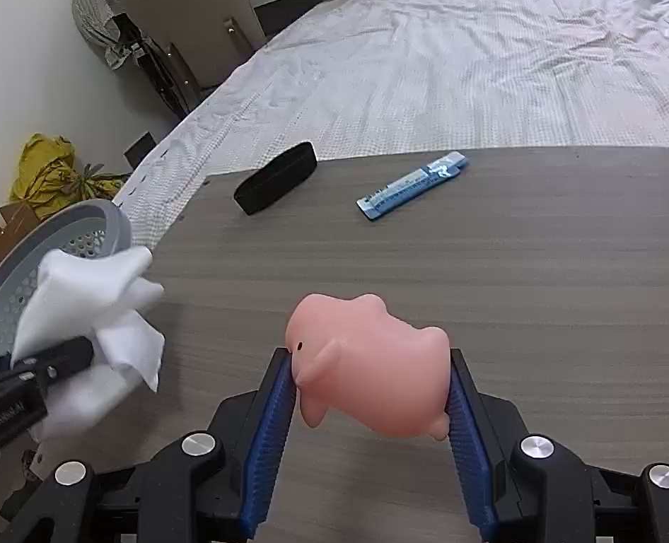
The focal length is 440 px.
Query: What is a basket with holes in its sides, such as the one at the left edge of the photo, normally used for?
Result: It is normally used for holding or collecting items such as laundry or waste.
Query: If you measured from the camera, would pixel (x=27, y=126) or pixel (x=326, y=285) be closer?
Result: Pixel (x=326, y=285)
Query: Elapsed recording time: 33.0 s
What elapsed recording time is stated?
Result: The stated elapsed recording time is 33.0 s.
Query: Range to pixel (x=126, y=32)? Give it in centimetres.
Result: 126 centimetres
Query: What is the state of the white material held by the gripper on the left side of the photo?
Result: It is crumpled and loosely bunched.
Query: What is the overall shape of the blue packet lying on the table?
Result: Long, narrow and flat
Query: Depth comparison between pixel (x=592, y=290) and the pink toy pig at pixel (x=370, y=373): which is farther?
Result: Pixel (x=592, y=290)
